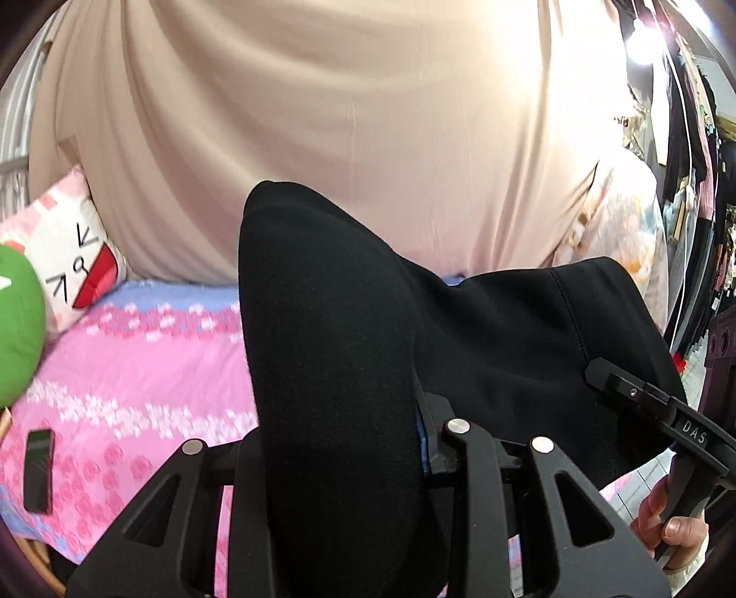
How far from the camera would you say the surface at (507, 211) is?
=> 0.607 meters
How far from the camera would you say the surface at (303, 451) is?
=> 0.067 meters
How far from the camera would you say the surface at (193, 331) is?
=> 0.481 meters
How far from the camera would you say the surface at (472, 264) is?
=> 0.713 meters
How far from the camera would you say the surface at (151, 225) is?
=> 0.480 meters
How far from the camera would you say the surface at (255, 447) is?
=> 0.074 meters
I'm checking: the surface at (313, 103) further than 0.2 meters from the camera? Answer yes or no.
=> yes
